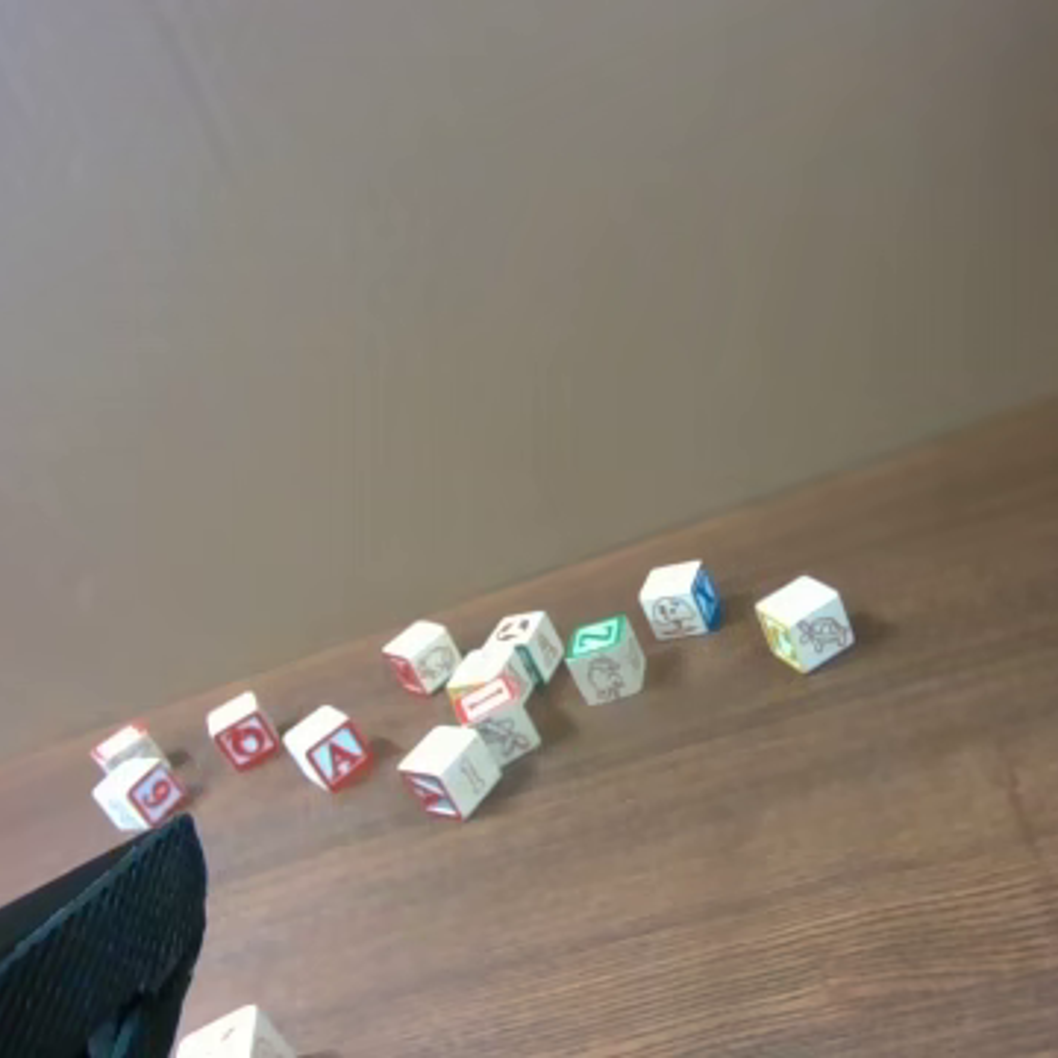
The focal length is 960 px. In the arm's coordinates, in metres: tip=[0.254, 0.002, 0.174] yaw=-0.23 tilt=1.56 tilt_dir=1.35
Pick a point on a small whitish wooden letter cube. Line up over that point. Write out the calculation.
Small whitish wooden letter cube: at (800, 612)
Spot straight below the gripper: below the picture
Gap right in the picture ≈ 0.003 m
Gap up in the picture ≈ 0.314 m
Picture right, in the arm's axes = (cos(yaw), sin(yaw)) = (cos(-0.23), sin(-0.23)) = (0.974, -0.228)
Picture up, in the arm's axes = (-sin(yaw), cos(yaw)) = (0.228, 0.974)
Move = gap right × picture right + gap up × picture up = 0.003 × (0.974, -0.228) + 0.314 × (0.228, 0.974) = (0.075, 0.305) m
New position = tip + move = (0.254, 0.002) + (0.075, 0.305) = (0.329, 0.307) m
Distance to move = √(0.075² + 0.305²) = 0.314 m
Lined up already (within 0.02 m)? 0.314 ≥ 0.02, so no
